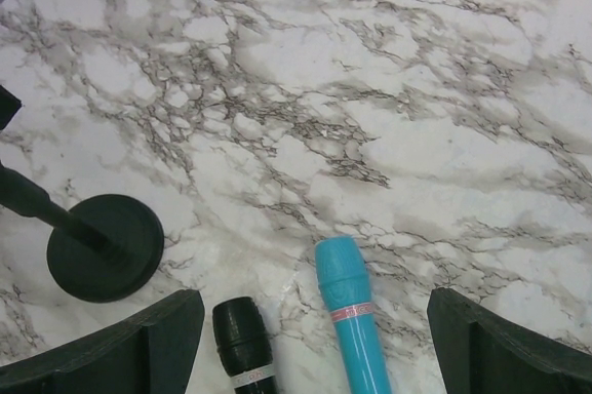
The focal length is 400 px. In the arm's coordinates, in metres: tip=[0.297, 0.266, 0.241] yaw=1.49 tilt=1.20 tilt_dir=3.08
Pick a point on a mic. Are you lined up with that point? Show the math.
Mic: at (240, 333)
Spot straight below the gripper: (338, 347)
Gap right in the picture ~ -0.079 m
Gap up in the picture ~ 0.011 m
Picture right, in the arm's axes = (cos(yaw), sin(yaw)) = (cos(1.49), sin(1.49)) = (0.081, 0.997)
Picture up, in the arm's axes = (-sin(yaw), cos(yaw)) = (-0.997, 0.081)
Move = gap right * picture right + gap up * picture up = -0.079 * (0.081, 0.997) + 0.011 * (-0.997, 0.081) = (-0.017, -0.078) m
Goal = tip + move = (0.297, 0.266) + (-0.017, -0.078) = (0.280, 0.188) m
Length of the move = sqrt((-0.017)**2 + (-0.078)**2) = 0.080 m
Lined up (within 0.02 m)? 0.080 >= 0.02, so no
